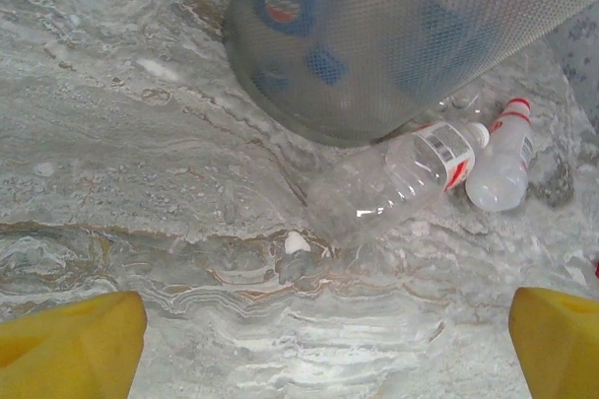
which is closer to the gripper fingertips, the red-capped bottle at (500, 170) or the crushed red-labelled bottle at (410, 173)? The crushed red-labelled bottle
Hey, can you tell me whether the bin at (414, 19) is closer to the camera or farther from it than the red-capped bottle at (500, 170)? Closer
Should the crushed red-labelled bottle at (410, 173) go down or up in the frame in order to reach the bin at (414, 19)? Up
Which side of the frame must the bin at (414, 19) be shifted toward so it is in line with the gripper? Left
